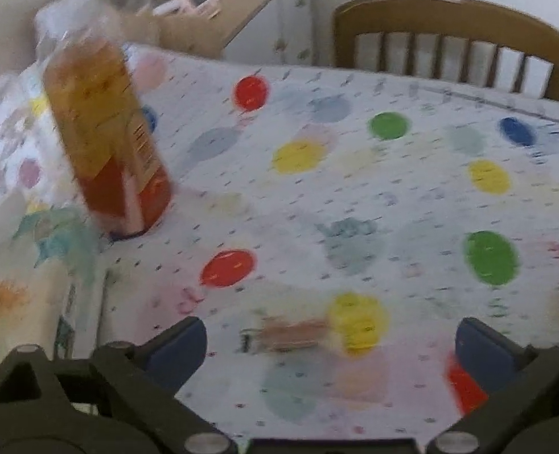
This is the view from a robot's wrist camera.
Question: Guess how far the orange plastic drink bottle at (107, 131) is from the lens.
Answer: 258 mm.

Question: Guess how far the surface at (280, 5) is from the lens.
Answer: 717 mm.

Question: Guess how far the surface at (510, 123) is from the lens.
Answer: 384 mm.

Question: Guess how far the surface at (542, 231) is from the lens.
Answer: 287 mm.

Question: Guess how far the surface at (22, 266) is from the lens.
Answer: 206 mm.

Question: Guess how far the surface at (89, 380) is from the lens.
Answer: 81 mm.

